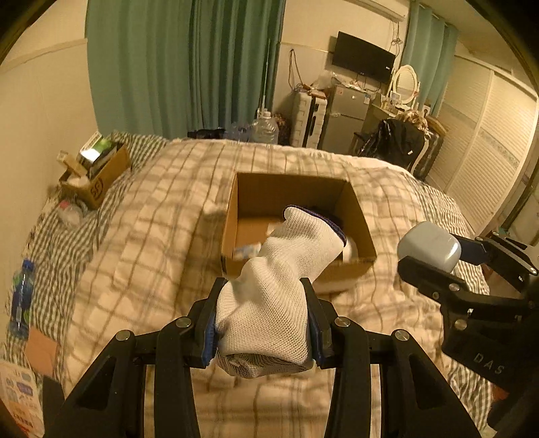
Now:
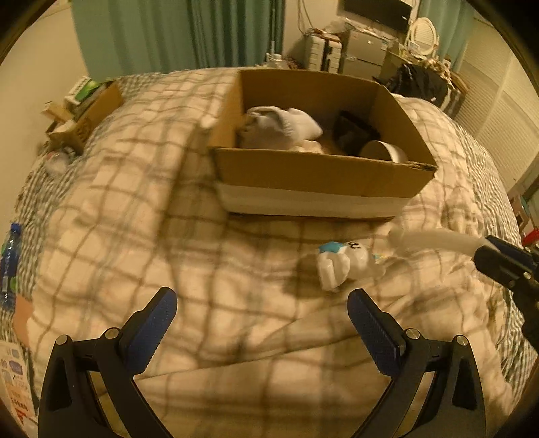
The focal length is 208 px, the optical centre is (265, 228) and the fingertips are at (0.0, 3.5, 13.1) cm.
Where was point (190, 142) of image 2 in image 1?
[195, 227]
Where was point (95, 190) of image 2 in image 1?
[124, 263]
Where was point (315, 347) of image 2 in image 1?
[286, 378]
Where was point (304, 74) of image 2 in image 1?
[285, 176]
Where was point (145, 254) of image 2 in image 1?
[167, 316]
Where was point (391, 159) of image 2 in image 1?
[341, 257]
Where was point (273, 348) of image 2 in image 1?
[258, 380]
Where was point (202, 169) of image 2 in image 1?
[206, 253]
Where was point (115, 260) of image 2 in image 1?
[146, 320]
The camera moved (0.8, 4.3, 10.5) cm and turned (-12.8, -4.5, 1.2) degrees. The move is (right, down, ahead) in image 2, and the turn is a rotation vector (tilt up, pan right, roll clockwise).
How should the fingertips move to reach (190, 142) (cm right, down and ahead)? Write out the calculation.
Same point in image 1: (195, 227)
Lens distortion: too large to triangulate
Depth ~ 26.8 cm
Right of the camera ~ -10.8 cm
Down from the camera ~ -12.5 cm
From the fingertips = (right, down, depth) - fingertips = (-10.8, -12.5, 26.8) - (0.0, 3.5, 13.1) = (-10.8, -16.0, 13.7) cm
Is that point where the fingertips would close? no
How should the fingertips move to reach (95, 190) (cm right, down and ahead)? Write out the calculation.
Same point in image 1: (124, 263)
Lens distortion: too large to triangulate
Depth ~ 18.6 cm
Right of the camera ~ -20.7 cm
Down from the camera ~ -4.6 cm
From the fingertips = (right, down, depth) - fingertips = (-20.7, -4.6, 18.6) - (0.0, 3.5, 13.1) = (-20.7, -8.1, 5.5) cm
Is that point where the fingertips would close? no
